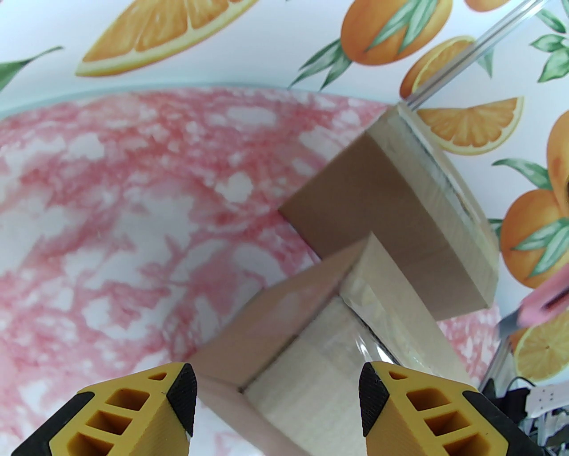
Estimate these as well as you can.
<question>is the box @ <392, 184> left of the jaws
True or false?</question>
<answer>False</answer>
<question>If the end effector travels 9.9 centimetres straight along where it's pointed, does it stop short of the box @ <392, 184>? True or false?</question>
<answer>True</answer>
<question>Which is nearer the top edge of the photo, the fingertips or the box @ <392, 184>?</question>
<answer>The box @ <392, 184></answer>
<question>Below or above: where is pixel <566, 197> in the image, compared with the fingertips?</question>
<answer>Above</answer>
